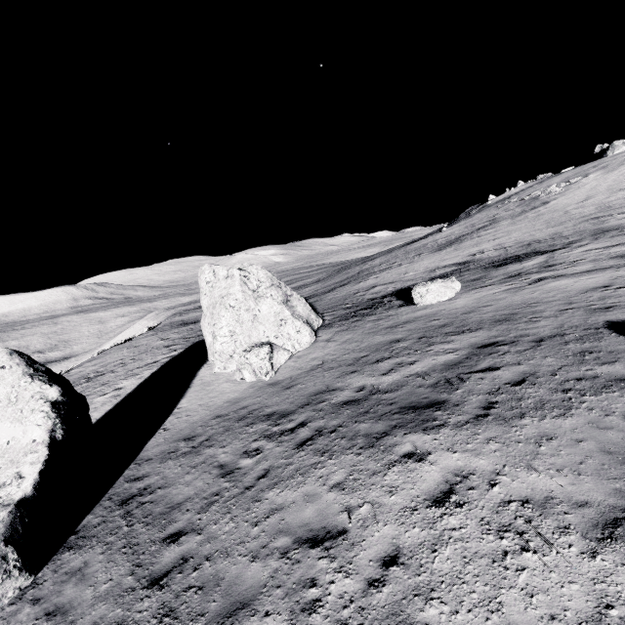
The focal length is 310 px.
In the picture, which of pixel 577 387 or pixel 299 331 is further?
pixel 299 331

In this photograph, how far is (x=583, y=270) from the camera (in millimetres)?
15773

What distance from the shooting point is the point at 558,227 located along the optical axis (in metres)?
29.0

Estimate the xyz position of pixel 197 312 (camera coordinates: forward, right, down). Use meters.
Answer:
(64.56, -23.71, -0.10)

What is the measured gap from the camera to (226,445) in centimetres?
1045

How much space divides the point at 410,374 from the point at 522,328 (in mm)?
4499

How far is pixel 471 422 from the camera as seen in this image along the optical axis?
23.0 feet

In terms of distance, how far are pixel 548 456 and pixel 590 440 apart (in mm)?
869

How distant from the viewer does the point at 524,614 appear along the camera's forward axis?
384 centimetres

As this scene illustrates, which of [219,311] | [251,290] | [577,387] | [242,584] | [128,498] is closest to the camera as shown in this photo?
[242,584]

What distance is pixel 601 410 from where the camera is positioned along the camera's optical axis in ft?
20.8

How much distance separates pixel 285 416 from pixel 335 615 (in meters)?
6.38

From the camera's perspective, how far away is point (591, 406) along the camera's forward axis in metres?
6.50

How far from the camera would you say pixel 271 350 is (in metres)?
15.4

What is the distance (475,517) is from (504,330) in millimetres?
8151

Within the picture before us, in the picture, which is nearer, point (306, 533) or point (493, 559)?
point (493, 559)

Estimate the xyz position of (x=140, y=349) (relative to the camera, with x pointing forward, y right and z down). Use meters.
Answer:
(37.41, -20.63, 4.38)

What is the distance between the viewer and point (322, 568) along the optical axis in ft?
17.1

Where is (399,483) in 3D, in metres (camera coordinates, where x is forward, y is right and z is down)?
(6.11, 1.71, 3.35)

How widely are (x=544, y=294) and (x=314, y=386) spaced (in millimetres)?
11078

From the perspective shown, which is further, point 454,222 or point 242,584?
point 454,222

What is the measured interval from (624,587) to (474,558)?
5.34 feet

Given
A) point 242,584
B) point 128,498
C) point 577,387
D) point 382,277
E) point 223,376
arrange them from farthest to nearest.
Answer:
point 382,277 > point 223,376 > point 128,498 > point 577,387 > point 242,584
